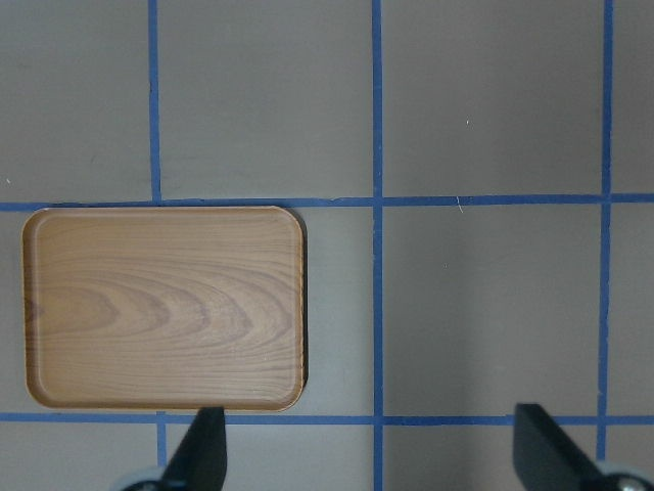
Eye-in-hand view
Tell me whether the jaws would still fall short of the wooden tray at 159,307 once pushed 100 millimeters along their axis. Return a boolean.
true
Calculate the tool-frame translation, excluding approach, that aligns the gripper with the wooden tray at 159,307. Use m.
left: 0.203 meters, down: 0.050 meters
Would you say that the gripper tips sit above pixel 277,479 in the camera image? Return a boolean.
true
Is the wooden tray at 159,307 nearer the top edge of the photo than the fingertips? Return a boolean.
true
